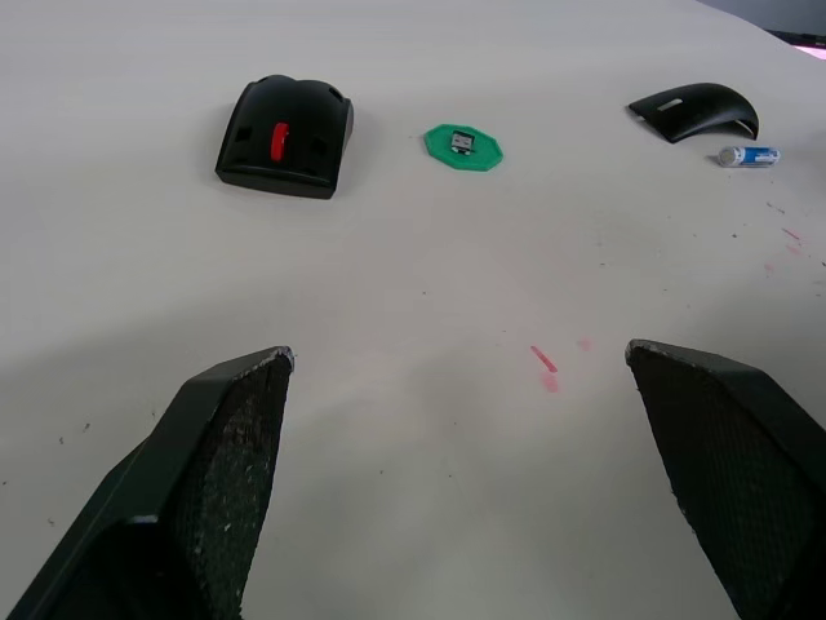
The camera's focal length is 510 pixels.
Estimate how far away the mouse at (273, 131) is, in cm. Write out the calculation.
True size ≈ 5.9 cm
Endpoints: (228, 123), (345, 146)
Size in the image = √((345 - 228)² + (146 - 123)²) = 119 px
Distance = focal length × true size / size in the image = 510 × 5.9 / 119 = 25.3 cm
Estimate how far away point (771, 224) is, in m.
0.324
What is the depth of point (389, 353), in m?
0.199
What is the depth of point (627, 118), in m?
0.407
